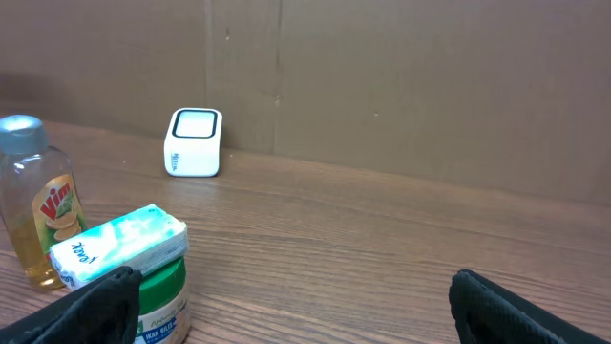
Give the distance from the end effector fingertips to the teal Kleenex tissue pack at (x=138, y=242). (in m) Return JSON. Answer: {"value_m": 0.166}
